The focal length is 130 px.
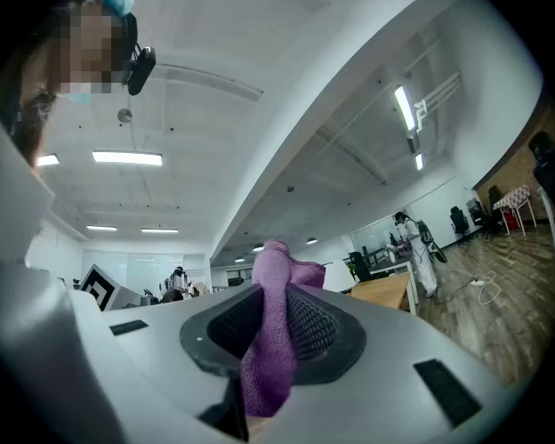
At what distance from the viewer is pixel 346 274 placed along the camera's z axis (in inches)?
30.07

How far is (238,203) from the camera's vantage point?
208.3cm

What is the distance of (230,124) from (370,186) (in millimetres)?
6062

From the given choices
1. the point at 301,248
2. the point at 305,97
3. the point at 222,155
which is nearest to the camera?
the point at 305,97

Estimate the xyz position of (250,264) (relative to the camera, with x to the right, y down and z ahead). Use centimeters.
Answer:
(-162.4, 258.2, 778.4)

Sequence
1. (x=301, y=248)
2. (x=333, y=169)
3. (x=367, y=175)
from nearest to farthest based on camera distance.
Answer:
(x=333, y=169)
(x=367, y=175)
(x=301, y=248)

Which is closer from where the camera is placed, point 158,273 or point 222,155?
point 222,155

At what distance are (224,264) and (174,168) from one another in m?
5.858

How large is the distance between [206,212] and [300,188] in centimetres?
361.2

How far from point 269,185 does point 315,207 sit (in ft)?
16.338

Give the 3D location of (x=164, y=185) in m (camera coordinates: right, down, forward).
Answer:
(-3.146, -1.005, 2.958)

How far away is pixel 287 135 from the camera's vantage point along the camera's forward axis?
104.0 cm

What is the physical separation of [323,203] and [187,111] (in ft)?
19.088

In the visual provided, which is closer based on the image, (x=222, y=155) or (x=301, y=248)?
(x=222, y=155)

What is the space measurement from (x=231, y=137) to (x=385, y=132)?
3702 millimetres

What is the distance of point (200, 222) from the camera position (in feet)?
17.821

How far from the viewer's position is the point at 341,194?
5.543m

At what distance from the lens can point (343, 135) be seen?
2444 millimetres

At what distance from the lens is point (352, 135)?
2602 millimetres

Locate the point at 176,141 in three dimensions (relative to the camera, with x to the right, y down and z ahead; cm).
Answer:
(-198.7, -159.9, 200.0)

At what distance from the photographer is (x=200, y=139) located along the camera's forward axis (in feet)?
7.110

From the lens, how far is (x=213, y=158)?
271.8 centimetres
